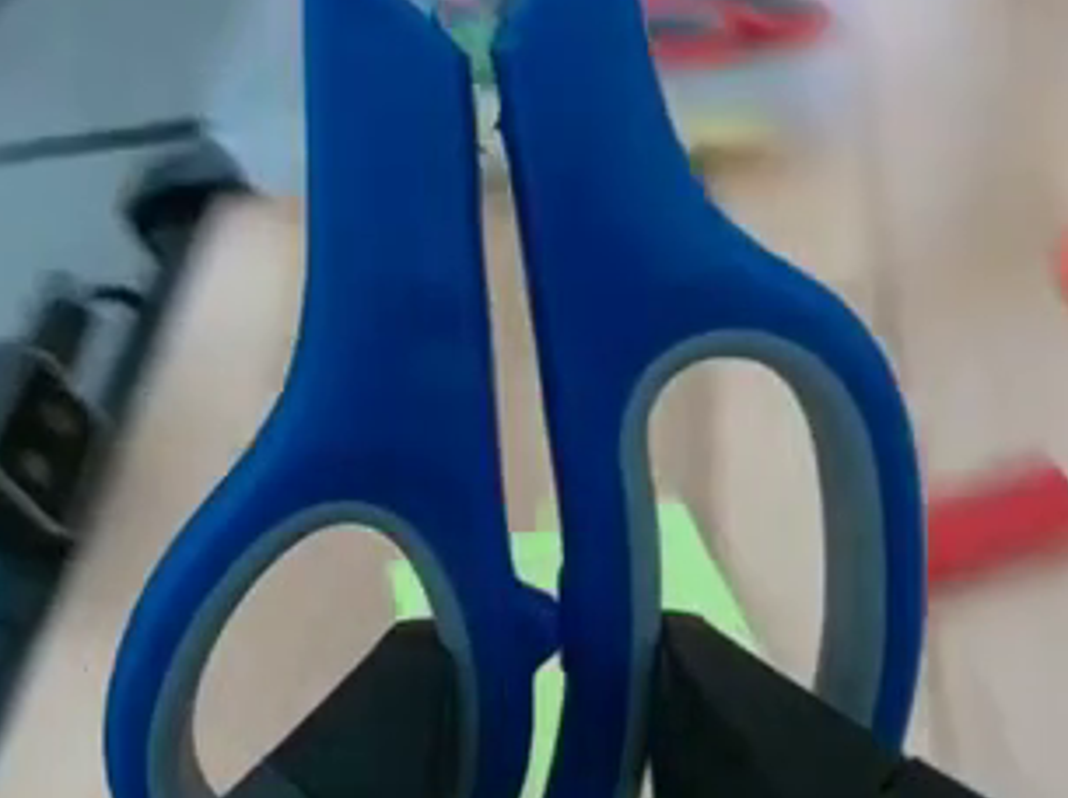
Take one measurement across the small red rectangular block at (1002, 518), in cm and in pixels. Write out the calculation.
True size ≈ 2.1 cm
Opposite edges: (991, 479), (1016, 563)
Apparent size = √((1016 − 991)² + (563 − 479)²) = 88 px
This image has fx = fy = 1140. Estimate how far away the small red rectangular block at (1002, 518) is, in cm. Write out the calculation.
Distance = focal length × true size / apparent size = 1140 × 2.1 / 88 = 27.2 cm
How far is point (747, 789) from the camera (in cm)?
7.6
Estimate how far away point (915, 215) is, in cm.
32.8
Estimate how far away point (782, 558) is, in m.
0.27
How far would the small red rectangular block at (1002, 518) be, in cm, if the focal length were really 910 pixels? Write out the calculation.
Distance = focal length × true size / apparent size = 910 × 2.1 / 88 = 21.7 cm
